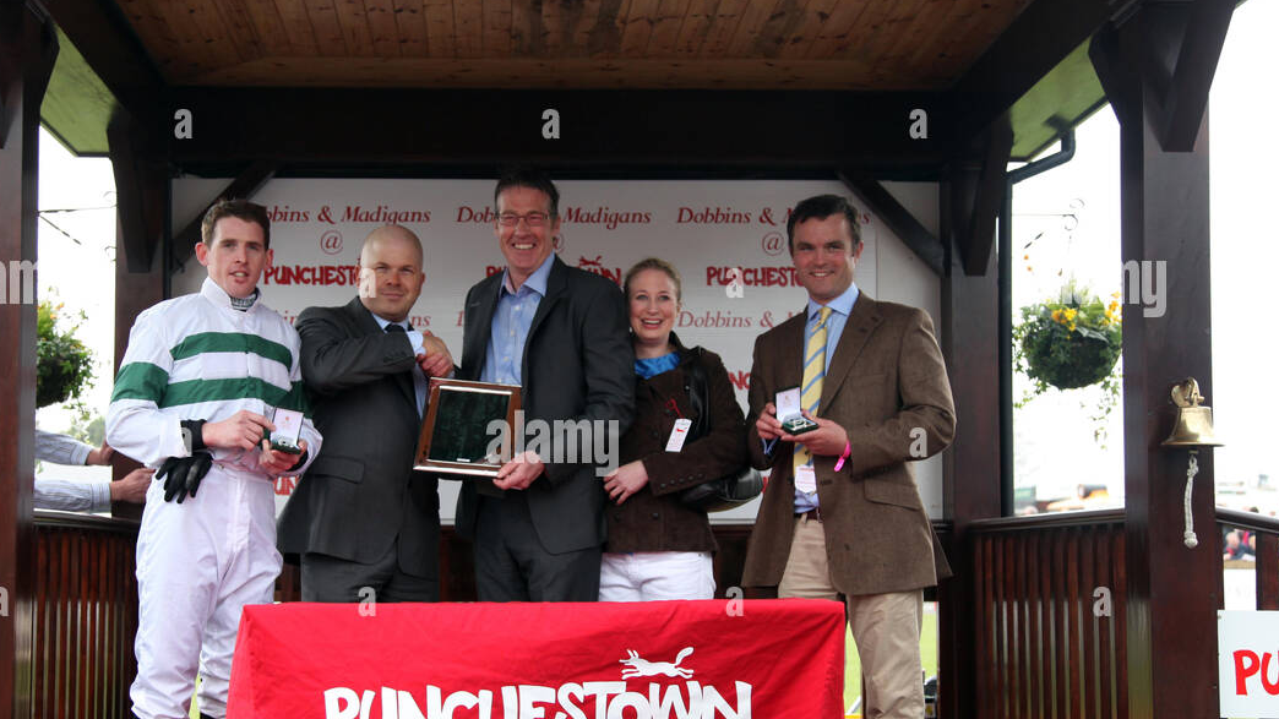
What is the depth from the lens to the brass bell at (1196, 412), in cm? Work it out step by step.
Opposite edges: (1191, 377), (1191, 448)
Real span across the line of sight ≈ 21.8 cm
Span in the image = 448 − 377 = 71 px
Focal length ≈ 1180 px
Depth = focal length × real span / span in the image = 1180 × 21.8 / 71 = 362.3 cm
